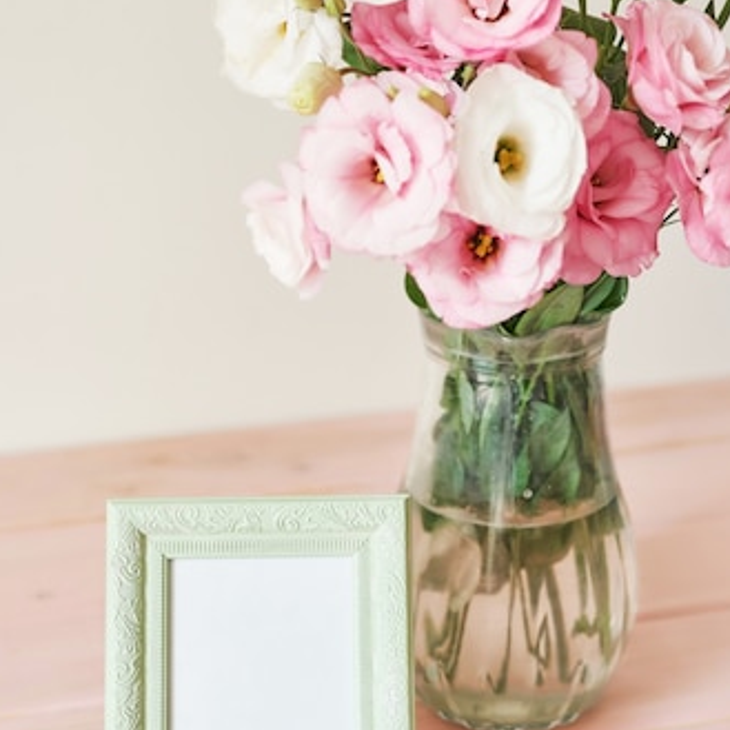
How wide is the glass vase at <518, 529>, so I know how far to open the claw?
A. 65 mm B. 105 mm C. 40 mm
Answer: B. 105 mm
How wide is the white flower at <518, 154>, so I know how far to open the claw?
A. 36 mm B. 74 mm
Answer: B. 74 mm
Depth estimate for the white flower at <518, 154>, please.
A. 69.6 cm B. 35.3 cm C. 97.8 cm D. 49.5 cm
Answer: C. 97.8 cm
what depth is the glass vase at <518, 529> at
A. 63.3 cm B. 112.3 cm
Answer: B. 112.3 cm
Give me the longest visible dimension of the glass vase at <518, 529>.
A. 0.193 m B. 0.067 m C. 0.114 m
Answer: A. 0.193 m
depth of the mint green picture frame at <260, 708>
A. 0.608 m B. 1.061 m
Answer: B. 1.061 m
